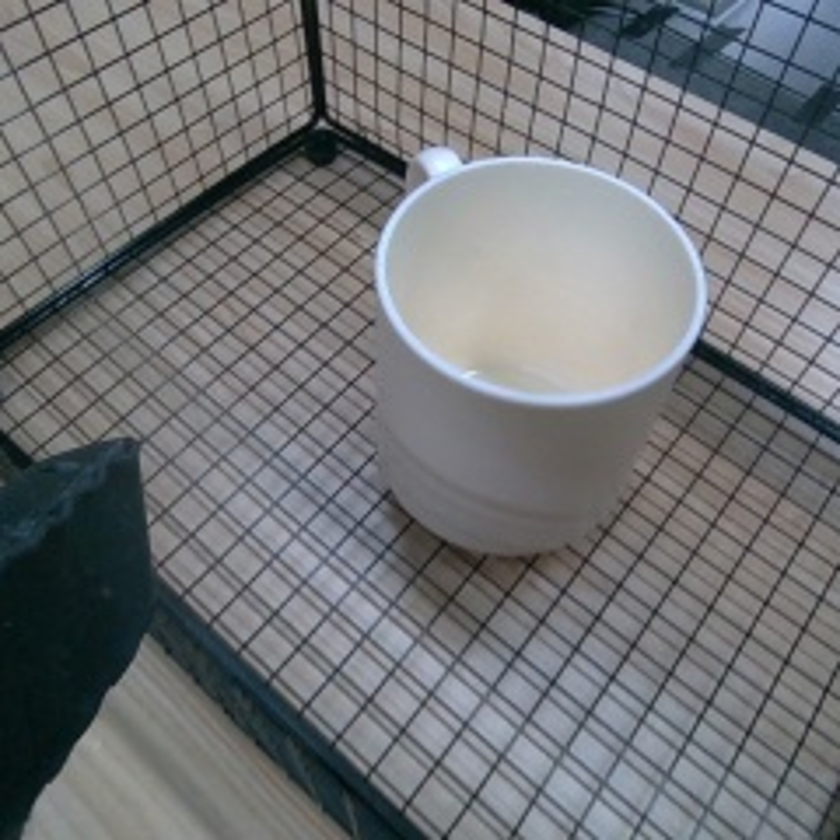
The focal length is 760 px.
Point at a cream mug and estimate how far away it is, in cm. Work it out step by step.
Position in the image: (540, 267)
Edge pixels: (513, 555), (552, 161)
Span in the image = sqrt((552 - 513)^2 + (555 - 161)^2) = 396 px
Actual span: about 11.2 cm
Depth = focal length * actual span / span in the image = 760 * 11.2 / 396 = 21.5 cm
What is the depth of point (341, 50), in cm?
39.7
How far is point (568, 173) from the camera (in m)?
0.207
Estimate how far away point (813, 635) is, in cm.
23.6
